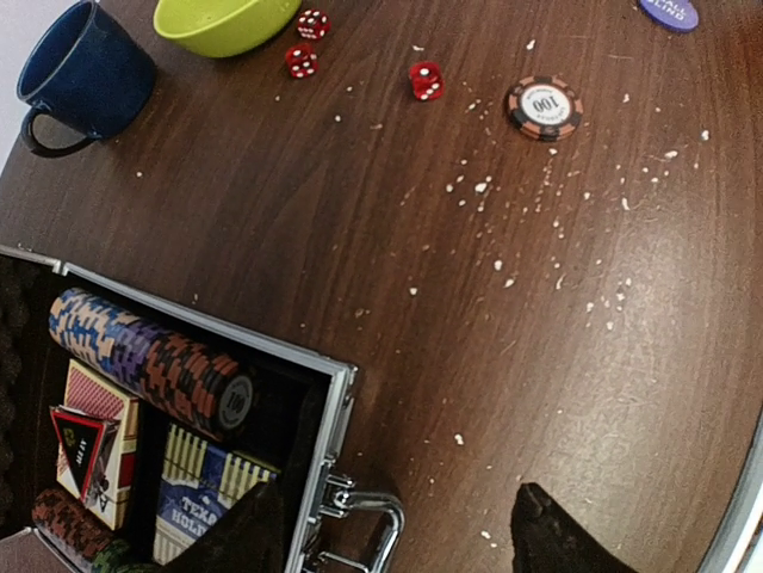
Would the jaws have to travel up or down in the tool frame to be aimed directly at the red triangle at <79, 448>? down
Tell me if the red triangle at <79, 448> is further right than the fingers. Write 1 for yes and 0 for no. 0
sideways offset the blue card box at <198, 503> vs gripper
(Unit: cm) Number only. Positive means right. -9.8
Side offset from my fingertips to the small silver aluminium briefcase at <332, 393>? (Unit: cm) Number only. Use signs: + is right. -2.6
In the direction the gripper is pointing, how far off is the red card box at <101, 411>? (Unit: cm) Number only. 7.8
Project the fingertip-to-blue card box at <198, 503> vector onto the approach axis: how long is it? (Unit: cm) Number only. 4.6
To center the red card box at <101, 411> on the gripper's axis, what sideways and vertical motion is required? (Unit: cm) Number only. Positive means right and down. -17.1, 5.0
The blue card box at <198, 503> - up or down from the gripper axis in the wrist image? down
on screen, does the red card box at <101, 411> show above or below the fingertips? above
